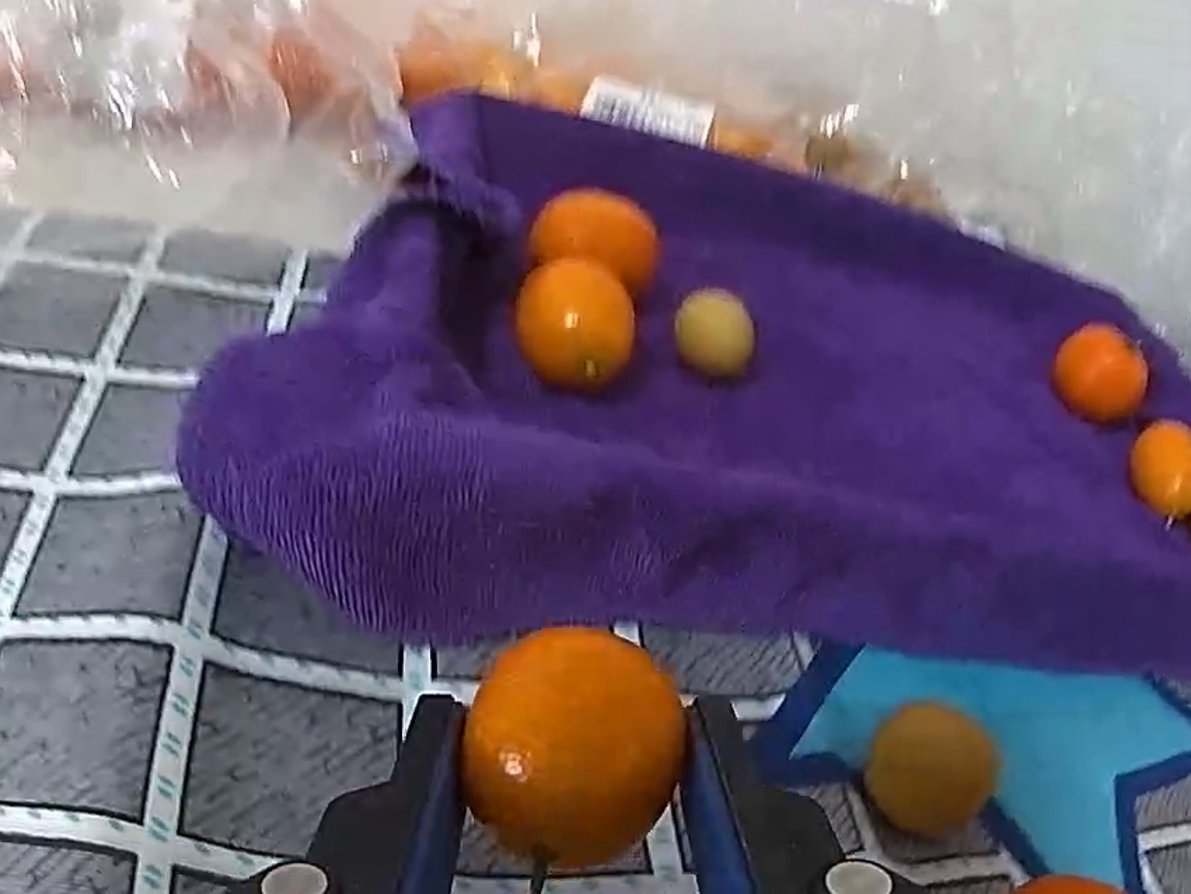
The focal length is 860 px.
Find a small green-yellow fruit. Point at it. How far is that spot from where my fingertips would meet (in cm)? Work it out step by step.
Where the fingertips would meet: at (573, 727), depth ≈ 13.1 cm
Small green-yellow fruit: at (712, 332), depth ≈ 23.7 cm
Forward = object depth - fingertip depth = 23.7 - 13.1 = 10.6 cm
Right of the fingertips ≈ 3.9 cm
Down from the fingertips ≈ -8.2 cm
Distance = sqrt(forward^2 + right^2 + down^2) = sqrt(10.6^2 + 3.9^2 + (-8.2)^2) = 14.0 cm
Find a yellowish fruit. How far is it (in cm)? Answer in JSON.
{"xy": [929, 764], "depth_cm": 14.9}
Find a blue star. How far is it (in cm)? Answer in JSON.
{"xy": [1048, 750], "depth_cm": 18.2}
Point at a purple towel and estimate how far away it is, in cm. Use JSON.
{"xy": [838, 498], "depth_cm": 16.8}
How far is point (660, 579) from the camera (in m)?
0.168
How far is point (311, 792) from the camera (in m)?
0.133
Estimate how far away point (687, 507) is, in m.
0.159
